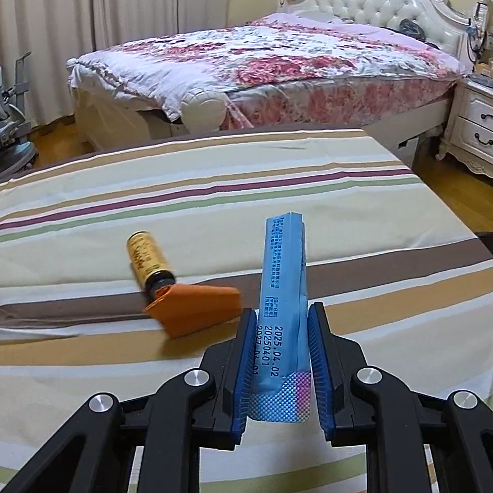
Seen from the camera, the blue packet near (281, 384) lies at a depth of 104 mm.
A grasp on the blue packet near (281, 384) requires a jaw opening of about 19 mm.
